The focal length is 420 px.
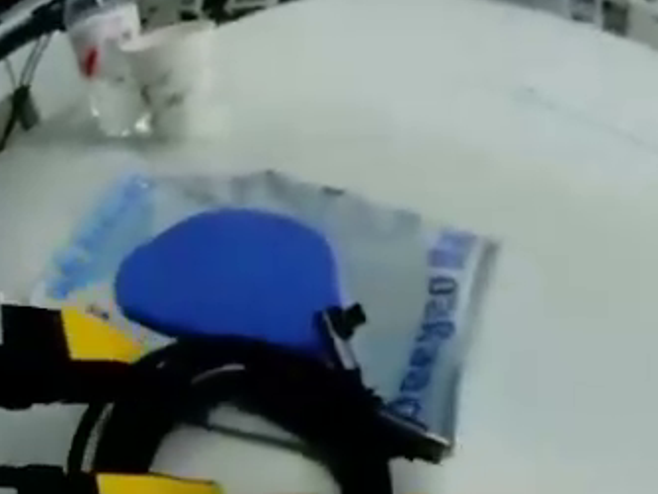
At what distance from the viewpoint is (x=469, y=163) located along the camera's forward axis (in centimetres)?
24.9

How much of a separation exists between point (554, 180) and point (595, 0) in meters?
2.781

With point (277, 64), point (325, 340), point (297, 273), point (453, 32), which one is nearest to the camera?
point (325, 340)

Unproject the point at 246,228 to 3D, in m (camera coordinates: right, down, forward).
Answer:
(-0.039, -0.009, 0.196)

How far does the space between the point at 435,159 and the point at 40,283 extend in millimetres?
242

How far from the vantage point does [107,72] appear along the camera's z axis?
0.282m

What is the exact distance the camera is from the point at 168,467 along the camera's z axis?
12.6 cm

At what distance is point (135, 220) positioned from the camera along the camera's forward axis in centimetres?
21.7

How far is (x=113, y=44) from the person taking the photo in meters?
0.272

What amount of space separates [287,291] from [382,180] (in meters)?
0.103

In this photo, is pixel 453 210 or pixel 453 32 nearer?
pixel 453 210

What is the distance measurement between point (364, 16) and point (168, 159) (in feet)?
1.509

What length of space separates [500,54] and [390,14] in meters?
0.239

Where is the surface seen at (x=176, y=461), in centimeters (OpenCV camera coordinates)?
(-5.5, 7.4, 12.7)

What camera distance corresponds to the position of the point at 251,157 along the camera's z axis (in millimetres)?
272

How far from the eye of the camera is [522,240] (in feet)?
0.642

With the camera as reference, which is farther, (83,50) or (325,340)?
(83,50)

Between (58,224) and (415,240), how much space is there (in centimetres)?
23.5

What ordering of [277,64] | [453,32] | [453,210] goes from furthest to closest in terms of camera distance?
[453,32], [277,64], [453,210]

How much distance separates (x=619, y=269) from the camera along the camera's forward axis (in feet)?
0.581

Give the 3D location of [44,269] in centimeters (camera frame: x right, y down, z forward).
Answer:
(-17.3, 0.7, 21.3)

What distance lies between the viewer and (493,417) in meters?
0.131
